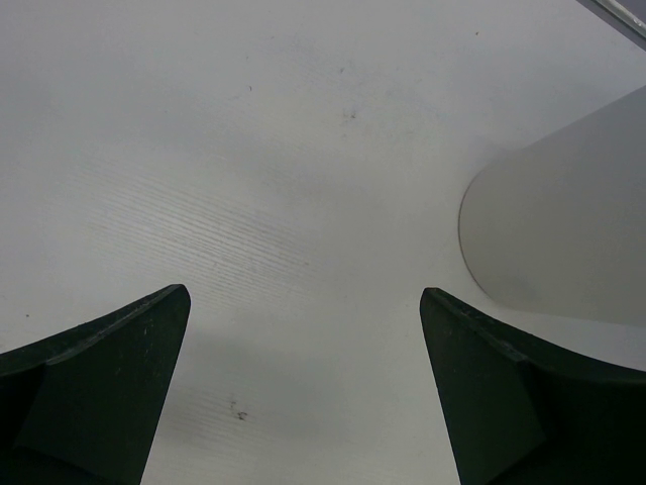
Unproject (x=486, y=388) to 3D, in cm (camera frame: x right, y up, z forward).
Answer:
(3.9, -3.3, 9.2)

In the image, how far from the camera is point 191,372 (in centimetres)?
29.6

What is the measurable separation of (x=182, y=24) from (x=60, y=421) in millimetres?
334

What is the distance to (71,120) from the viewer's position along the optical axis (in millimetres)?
290

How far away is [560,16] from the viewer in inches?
18.13

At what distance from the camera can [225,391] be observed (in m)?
0.30

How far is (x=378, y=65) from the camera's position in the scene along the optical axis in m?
0.37

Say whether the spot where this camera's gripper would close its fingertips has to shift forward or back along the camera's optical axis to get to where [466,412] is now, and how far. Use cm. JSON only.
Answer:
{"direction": "back", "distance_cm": 4.6}

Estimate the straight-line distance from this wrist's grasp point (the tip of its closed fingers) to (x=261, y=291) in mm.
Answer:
175

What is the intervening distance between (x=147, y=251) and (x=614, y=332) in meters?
0.48

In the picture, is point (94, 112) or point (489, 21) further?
point (489, 21)

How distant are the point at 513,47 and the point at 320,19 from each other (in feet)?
0.74

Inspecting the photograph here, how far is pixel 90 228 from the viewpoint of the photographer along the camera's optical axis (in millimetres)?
286

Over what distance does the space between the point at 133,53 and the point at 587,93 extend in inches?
19.28

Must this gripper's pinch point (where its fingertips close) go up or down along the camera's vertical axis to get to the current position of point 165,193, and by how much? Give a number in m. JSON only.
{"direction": "up", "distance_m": 0.060}

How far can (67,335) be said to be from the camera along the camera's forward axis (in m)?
0.09

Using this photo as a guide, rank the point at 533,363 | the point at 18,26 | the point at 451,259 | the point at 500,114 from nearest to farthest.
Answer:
1. the point at 533,363
2. the point at 18,26
3. the point at 451,259
4. the point at 500,114

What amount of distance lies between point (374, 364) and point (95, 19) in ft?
1.18

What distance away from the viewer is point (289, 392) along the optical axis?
316 millimetres

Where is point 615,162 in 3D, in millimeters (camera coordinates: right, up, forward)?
(179, 52, 235)

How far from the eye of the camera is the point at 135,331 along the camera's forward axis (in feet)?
0.36

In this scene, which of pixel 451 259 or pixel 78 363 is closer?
pixel 78 363

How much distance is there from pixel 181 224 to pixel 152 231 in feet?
0.07

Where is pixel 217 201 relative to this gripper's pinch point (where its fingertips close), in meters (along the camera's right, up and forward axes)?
(-0.076, 0.055, 0.166)

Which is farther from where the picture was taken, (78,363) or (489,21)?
(489,21)

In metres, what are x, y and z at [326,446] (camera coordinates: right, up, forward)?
(0.006, -0.161, 0.321)

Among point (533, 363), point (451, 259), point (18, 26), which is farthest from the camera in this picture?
point (451, 259)
